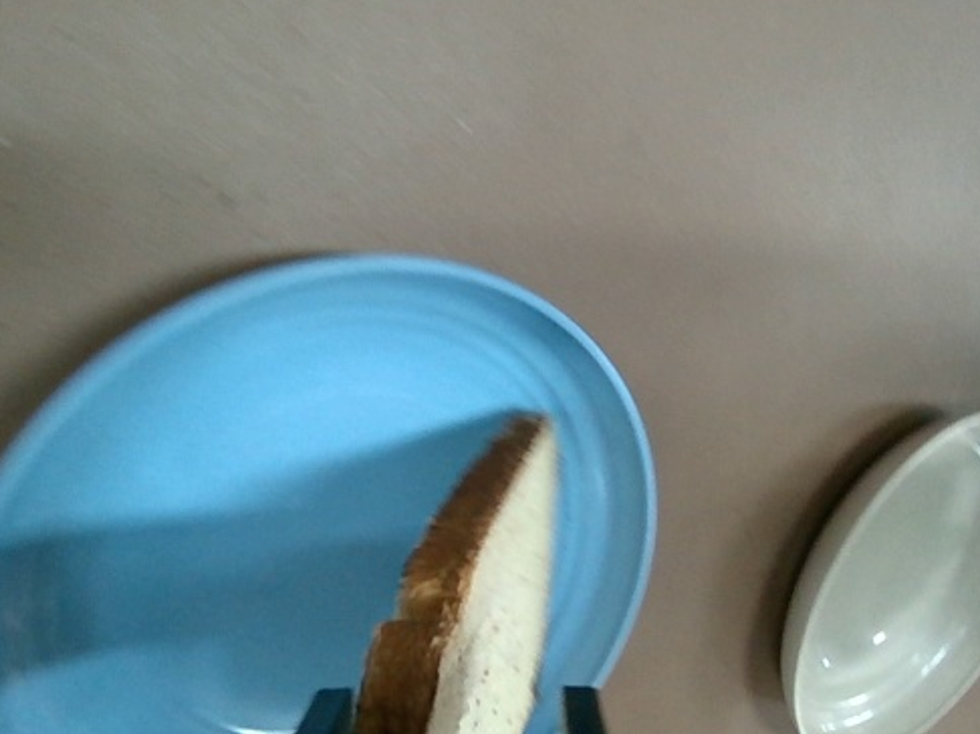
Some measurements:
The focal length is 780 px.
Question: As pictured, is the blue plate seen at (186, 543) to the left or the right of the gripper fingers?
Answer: Left

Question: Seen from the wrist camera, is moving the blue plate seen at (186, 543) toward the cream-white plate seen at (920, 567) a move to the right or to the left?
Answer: Right

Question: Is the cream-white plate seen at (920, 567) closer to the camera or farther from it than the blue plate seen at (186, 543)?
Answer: Farther

